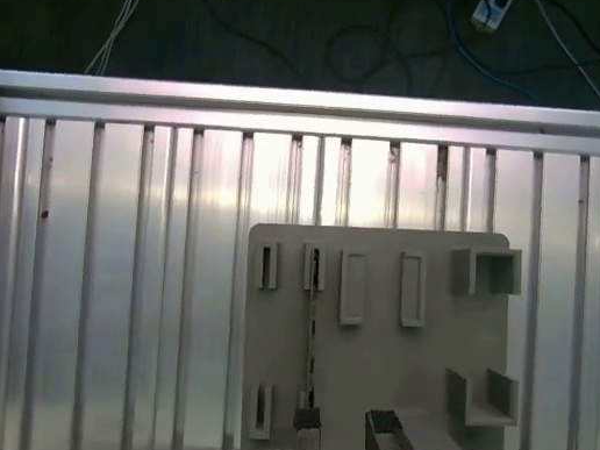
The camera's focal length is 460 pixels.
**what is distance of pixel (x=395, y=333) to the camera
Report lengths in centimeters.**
From where the picture was taken, pixel (x=395, y=333) is about 35.3 cm away.

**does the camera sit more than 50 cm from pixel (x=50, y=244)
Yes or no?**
no

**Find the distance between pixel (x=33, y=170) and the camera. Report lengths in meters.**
Along the camera's viewing axis, pixel (x=33, y=170) is 0.376 m out.

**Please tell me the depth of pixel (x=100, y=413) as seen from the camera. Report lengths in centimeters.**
Seen from the camera, pixel (x=100, y=413) lies at a depth of 35.7 cm.

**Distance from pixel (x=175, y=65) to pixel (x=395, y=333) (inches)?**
A string stretched from pixel (x=395, y=333) to pixel (x=175, y=65) would measure 42.3 in.

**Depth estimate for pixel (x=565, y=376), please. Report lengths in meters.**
The camera is separated from pixel (x=565, y=376) by 0.358 m.

